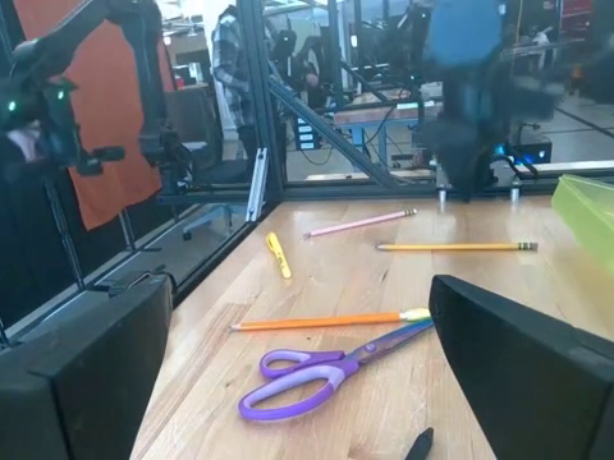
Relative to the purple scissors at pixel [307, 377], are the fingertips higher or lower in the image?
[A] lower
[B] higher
B

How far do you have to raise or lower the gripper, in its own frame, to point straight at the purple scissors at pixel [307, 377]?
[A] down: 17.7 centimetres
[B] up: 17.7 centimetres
A

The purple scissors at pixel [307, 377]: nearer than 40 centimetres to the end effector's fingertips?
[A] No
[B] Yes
B

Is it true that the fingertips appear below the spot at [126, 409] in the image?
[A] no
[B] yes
A

